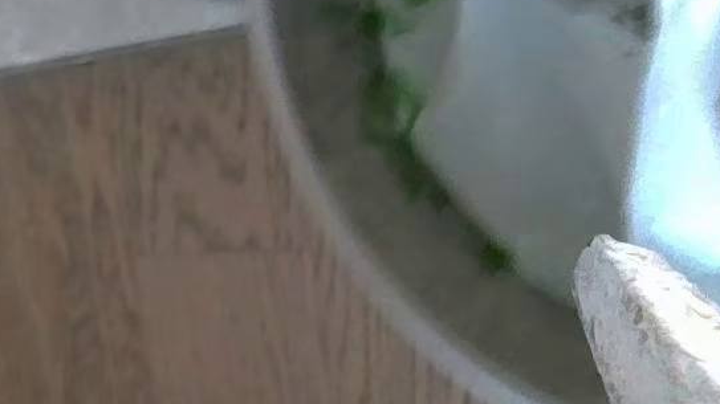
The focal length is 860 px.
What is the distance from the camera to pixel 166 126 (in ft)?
1.763

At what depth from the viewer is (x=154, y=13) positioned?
529 millimetres

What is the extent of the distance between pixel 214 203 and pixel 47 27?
16.5 cm

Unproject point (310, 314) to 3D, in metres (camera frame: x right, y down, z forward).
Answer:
(-0.031, 0.069, 0.526)

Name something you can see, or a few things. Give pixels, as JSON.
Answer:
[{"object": "trash bag", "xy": [672, 98]}]

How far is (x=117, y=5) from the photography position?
535 mm

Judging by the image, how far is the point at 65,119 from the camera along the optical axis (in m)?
0.560

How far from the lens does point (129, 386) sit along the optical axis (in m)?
0.577

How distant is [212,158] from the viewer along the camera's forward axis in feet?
1.742

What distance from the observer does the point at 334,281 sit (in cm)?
51.9

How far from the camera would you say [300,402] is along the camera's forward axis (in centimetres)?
53.8

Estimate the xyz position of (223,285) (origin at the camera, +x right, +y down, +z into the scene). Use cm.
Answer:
(-8.8, 5.3, 54.2)

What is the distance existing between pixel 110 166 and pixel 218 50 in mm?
107

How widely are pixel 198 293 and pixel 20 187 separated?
155 millimetres

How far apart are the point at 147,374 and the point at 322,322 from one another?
0.138 m
